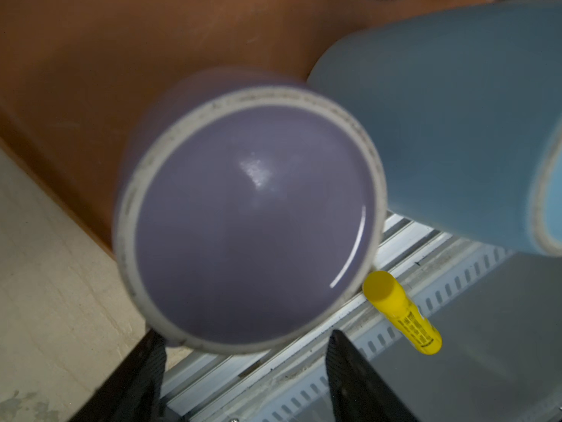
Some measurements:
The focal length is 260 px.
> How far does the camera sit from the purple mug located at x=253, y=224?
roughly 69 mm
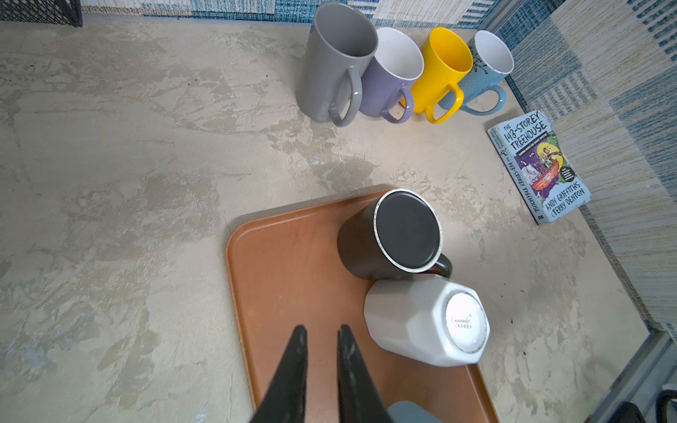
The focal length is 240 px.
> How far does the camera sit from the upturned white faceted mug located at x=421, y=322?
roughly 210 mm
